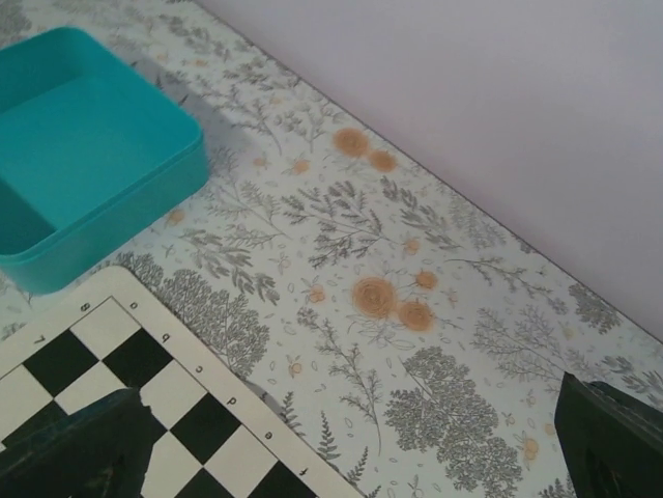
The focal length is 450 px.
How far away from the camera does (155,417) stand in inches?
12.71

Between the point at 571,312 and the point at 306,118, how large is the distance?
339 millimetres

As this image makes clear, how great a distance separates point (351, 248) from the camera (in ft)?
1.368

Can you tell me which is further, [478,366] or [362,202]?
[362,202]

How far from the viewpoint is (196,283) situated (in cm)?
37.8

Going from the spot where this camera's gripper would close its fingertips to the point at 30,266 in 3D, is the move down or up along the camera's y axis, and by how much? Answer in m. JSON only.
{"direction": "up", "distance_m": 0.023}

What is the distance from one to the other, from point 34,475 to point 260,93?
0.477 meters

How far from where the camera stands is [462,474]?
13.17 inches

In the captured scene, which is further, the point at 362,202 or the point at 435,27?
the point at 362,202

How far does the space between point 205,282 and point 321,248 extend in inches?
4.18

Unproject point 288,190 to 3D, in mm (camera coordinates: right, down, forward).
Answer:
(-41, -57, 438)

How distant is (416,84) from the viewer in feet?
1.398

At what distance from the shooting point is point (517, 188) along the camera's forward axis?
423 millimetres

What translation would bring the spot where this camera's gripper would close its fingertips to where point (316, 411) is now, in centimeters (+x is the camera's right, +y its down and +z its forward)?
(-1.8, 9.0, 24.8)

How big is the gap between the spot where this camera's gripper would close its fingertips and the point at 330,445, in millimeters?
262

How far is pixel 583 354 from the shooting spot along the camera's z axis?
401 millimetres

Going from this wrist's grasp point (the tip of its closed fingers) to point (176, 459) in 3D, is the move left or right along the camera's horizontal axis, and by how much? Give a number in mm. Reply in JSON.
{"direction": "left", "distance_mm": 114}

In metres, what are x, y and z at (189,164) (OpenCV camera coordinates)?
(-0.121, -0.072, 0.387)

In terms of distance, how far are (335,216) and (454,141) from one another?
0.141m

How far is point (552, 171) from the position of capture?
0.385 metres

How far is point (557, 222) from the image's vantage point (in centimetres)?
41.6

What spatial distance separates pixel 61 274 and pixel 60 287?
0.054 ft

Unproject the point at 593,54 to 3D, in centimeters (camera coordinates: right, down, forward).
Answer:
(18.6, -13.8, 30.5)

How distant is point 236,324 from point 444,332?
0.180 metres

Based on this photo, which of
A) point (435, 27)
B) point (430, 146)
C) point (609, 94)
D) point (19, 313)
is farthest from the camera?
point (430, 146)

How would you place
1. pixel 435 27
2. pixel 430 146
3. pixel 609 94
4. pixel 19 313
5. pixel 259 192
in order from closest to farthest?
pixel 609 94, pixel 19 313, pixel 435 27, pixel 259 192, pixel 430 146

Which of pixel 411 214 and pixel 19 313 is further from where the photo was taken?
pixel 411 214
